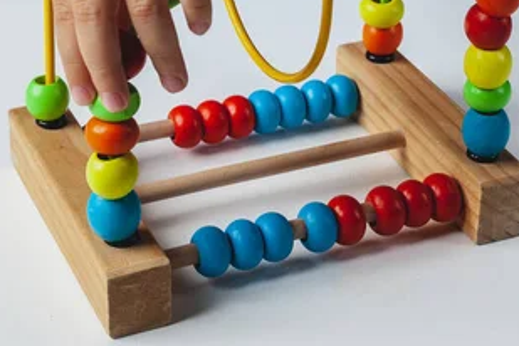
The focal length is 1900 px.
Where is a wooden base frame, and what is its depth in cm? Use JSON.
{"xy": [152, 266], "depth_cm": 68.2}
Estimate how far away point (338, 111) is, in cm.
82.4
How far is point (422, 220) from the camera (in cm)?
73.8
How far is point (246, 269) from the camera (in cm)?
71.2
